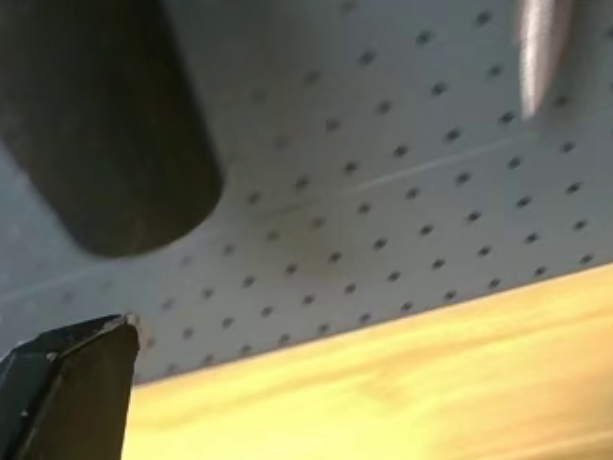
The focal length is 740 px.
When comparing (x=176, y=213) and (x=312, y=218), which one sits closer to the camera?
(x=176, y=213)

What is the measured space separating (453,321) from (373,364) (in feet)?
0.156

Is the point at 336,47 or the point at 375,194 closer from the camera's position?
the point at 336,47

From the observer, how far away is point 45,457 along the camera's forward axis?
70 mm

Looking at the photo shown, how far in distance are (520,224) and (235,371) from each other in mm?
183

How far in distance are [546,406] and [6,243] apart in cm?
27.5

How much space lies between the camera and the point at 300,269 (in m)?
0.403

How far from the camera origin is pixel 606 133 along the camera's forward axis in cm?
32.6

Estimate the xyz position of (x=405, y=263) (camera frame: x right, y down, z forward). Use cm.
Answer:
(5.2, 1.8, 39.0)

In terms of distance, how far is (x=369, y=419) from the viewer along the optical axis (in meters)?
0.360

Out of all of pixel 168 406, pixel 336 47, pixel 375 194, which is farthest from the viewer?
pixel 168 406

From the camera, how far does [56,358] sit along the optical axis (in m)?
0.078

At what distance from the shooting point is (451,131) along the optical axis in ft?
1.126

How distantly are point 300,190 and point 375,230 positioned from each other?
0.045 metres

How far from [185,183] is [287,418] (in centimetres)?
17.2

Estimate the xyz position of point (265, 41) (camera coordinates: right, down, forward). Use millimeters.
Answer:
(-17, -76, 304)

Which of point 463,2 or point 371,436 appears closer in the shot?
point 463,2

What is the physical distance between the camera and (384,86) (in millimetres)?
326

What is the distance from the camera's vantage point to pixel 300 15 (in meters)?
0.298

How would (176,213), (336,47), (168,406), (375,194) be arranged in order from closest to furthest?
(176,213) < (336,47) < (375,194) < (168,406)

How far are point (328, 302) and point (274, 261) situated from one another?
40 mm

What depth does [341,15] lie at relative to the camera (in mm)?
300

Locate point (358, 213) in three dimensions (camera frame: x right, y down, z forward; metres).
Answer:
(0.027, -0.008, 0.378)
